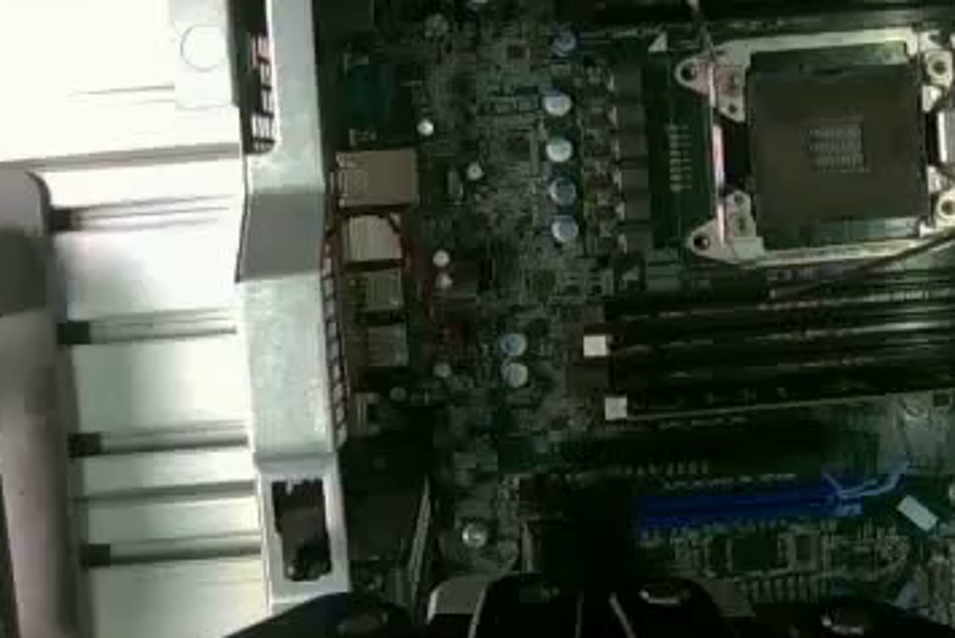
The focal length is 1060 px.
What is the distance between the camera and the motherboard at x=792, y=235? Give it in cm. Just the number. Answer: 35.4
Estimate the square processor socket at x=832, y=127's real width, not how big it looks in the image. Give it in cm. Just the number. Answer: 5.8
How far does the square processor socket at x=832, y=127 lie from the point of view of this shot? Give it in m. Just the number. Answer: 0.352
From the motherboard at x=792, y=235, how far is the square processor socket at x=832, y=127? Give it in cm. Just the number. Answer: 3.8
